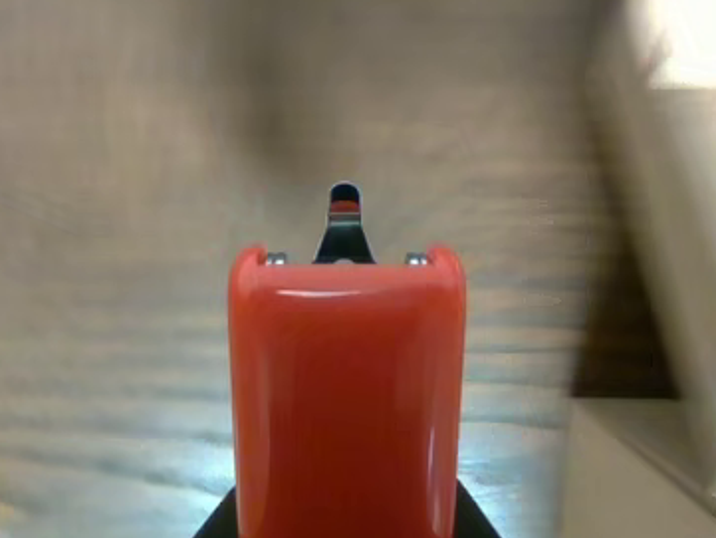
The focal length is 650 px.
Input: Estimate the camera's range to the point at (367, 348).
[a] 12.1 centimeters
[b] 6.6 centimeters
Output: [b] 6.6 centimeters
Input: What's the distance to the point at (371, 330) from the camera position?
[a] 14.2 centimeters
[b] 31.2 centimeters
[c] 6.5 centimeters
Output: [c] 6.5 centimeters
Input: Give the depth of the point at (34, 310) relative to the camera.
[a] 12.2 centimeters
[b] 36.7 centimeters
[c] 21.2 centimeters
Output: [c] 21.2 centimeters
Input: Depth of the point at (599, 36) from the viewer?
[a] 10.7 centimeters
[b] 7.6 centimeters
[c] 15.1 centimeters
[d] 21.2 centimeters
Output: [d] 21.2 centimeters
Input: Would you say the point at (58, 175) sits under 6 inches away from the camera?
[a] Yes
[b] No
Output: [b] No
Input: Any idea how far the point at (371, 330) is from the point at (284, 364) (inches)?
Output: 0.4 inches
